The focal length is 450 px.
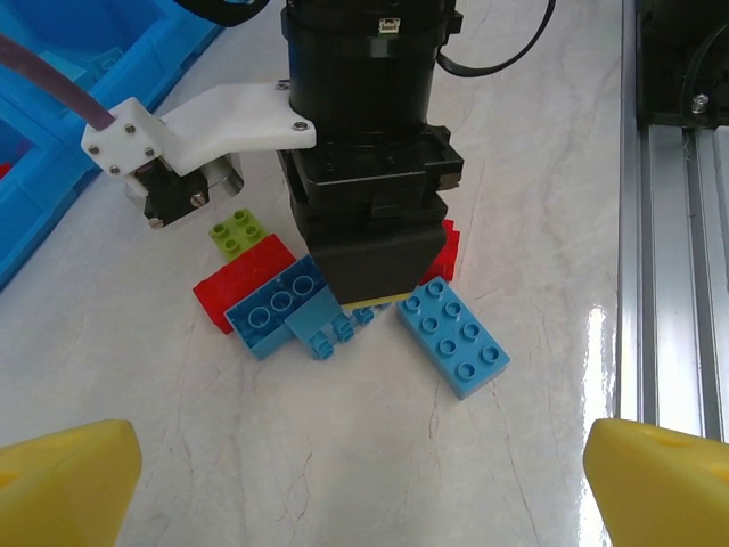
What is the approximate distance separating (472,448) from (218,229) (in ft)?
0.682

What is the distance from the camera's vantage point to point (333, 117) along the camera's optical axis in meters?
0.161

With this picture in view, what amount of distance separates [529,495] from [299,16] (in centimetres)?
23.5

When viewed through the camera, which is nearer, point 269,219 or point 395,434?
point 395,434

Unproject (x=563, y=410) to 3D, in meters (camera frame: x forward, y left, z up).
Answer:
(0.239, -0.111, -0.073)

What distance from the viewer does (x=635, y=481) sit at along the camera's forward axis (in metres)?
0.078

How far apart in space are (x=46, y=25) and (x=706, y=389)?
24.51 inches

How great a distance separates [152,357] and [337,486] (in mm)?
143

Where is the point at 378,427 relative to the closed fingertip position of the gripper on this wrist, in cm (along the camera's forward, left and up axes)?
(15.4, -1.1, -4.9)

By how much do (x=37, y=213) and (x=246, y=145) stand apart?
0.243 metres

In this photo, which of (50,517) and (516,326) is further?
(516,326)

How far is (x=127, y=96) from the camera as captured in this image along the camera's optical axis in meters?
0.351

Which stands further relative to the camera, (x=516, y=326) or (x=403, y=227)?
(x=516, y=326)

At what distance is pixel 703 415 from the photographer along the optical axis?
23.1 centimetres

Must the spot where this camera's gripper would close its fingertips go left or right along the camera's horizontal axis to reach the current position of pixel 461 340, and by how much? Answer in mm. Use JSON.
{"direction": "right", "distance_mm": 56}

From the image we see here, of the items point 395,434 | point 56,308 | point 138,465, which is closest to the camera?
point 138,465

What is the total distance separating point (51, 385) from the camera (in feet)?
0.925

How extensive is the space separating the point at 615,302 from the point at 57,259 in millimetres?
384

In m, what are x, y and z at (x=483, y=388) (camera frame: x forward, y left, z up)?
(0.250, -0.070, -0.063)

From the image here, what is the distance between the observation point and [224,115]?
0.165 meters

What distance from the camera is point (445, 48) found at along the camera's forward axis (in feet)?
1.290

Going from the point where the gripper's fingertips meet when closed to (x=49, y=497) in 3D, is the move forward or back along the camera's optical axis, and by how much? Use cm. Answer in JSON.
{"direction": "back", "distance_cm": 2.5}

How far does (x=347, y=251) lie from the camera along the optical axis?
7.08 inches

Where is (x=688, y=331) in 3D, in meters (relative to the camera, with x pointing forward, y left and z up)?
(0.252, -0.189, -0.032)

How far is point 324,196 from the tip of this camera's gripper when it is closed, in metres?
0.086

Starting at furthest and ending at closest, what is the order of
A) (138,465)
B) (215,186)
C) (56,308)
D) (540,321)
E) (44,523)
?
(56,308) > (540,321) > (215,186) > (138,465) > (44,523)

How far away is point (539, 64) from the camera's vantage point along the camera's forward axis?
0.370 meters
